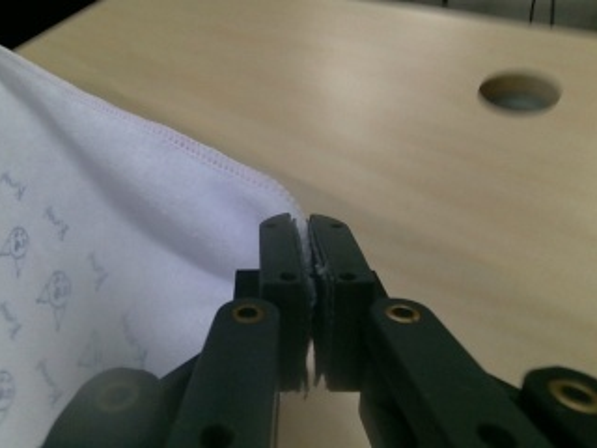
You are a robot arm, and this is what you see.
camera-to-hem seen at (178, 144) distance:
0.16 m.
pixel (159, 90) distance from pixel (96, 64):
0.12 m.
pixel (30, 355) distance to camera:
0.18 m.
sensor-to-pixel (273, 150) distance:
0.29 m.
